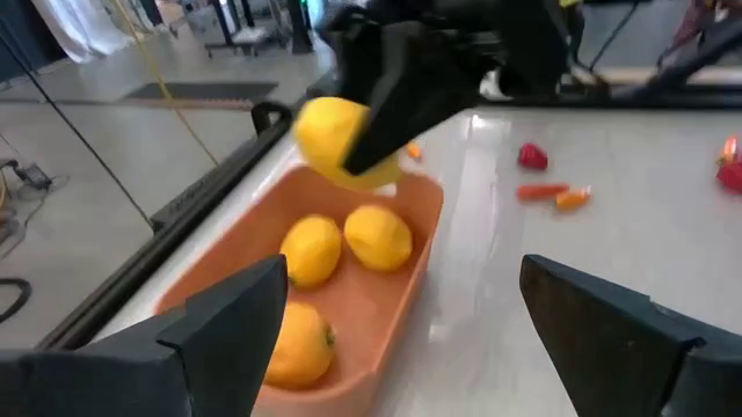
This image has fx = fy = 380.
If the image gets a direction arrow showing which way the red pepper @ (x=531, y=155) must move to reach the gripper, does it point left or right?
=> left
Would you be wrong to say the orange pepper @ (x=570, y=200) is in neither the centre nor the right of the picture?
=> yes
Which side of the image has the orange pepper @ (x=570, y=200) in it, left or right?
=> right
